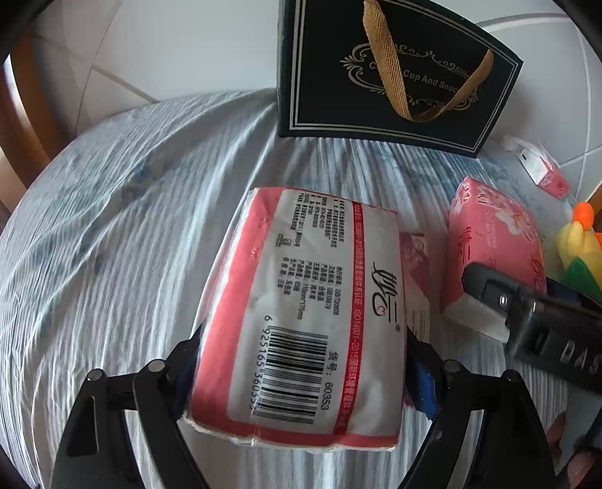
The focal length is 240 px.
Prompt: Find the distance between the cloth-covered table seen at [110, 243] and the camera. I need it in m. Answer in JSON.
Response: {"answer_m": 0.152}

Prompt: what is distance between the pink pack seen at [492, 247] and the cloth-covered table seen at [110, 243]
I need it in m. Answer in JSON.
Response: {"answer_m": 0.286}

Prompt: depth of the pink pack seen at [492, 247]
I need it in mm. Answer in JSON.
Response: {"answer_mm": 117}

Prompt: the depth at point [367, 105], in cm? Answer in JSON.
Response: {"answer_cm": 20.0}

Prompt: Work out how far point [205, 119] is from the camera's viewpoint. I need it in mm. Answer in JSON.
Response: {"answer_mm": 240}

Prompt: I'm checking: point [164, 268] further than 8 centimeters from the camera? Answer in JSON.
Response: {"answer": true}

